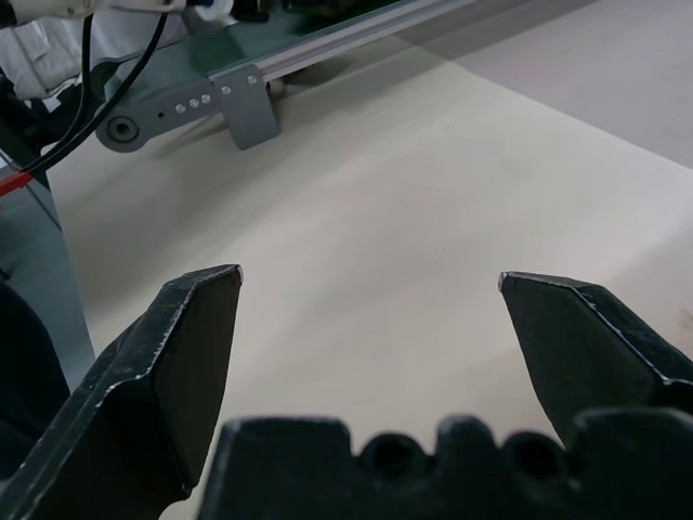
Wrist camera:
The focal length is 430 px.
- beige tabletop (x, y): (412,207)
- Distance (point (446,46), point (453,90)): 8.7 centimetres.
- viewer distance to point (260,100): 34.3 centimetres.
